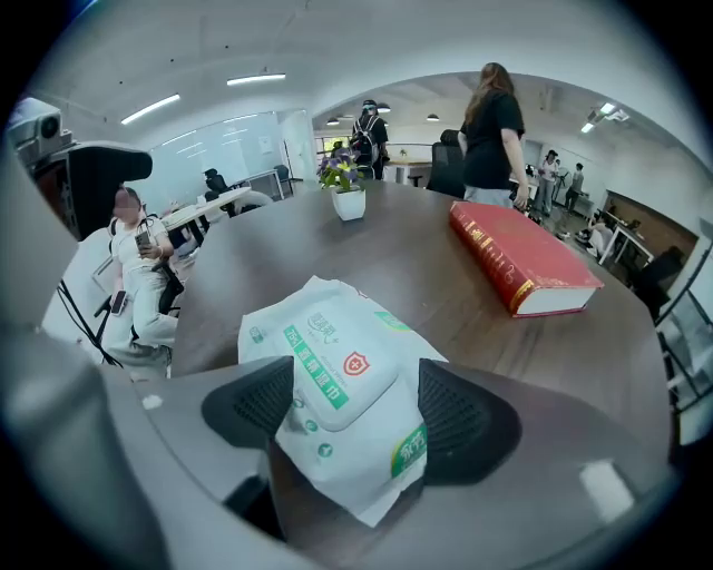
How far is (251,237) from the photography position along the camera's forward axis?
389 millimetres

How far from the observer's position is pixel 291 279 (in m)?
0.24

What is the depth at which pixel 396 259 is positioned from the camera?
26.1 centimetres

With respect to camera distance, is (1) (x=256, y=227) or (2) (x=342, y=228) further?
(1) (x=256, y=227)

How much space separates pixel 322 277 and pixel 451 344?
18.4 cm

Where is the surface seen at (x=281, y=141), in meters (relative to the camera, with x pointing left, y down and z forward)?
(2.175, -3.956, 3.800)

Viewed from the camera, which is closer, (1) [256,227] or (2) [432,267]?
(2) [432,267]

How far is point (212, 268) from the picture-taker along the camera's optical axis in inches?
11.68

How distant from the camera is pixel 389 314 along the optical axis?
0.490 feet

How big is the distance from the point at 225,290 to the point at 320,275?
0.17 meters

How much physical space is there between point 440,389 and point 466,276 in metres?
0.20

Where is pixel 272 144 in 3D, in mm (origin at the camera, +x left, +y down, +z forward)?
(2389, -3824, 3698)

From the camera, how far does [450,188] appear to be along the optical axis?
148.4cm

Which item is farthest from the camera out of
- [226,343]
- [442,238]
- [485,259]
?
[442,238]

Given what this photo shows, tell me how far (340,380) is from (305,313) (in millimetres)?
71

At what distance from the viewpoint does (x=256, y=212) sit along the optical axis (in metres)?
0.58

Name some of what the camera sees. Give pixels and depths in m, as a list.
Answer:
- pack (323,344): 0.122 m

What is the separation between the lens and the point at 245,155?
3475 millimetres
